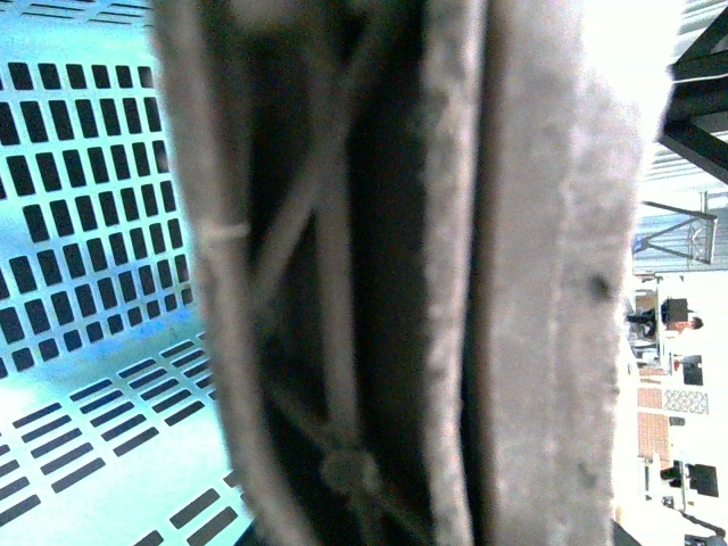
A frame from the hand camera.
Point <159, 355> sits 0.305m from the camera.
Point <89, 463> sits 0.223m from the camera.
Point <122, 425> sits 0.246m from the camera.
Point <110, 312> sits 0.280m from the camera.
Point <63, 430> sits 0.240m from the camera.
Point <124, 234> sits 0.276m from the camera.
